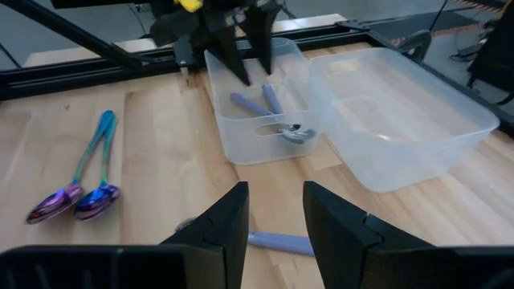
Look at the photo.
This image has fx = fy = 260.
If the photo were read like a map with north at the top, which of the lavender handle at (238, 99) or the lilac handle at (295, 244) would be further south? the lilac handle
If someone denied that the lavender handle at (238, 99) is farther from the camera than the lilac handle at (295, 244), would they be right or wrong? wrong
